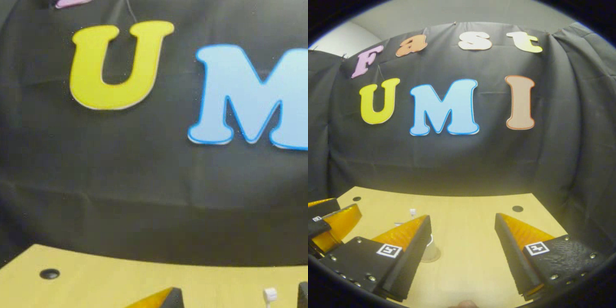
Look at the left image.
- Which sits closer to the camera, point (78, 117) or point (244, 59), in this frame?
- point (244, 59)
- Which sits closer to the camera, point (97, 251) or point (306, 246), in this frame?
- point (306, 246)
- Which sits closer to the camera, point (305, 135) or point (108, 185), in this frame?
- point (305, 135)
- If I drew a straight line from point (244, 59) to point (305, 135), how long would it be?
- 26.3 cm
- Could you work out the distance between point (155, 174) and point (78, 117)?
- 28.0 cm
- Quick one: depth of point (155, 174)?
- 66.4 cm
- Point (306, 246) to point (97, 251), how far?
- 60.2 cm
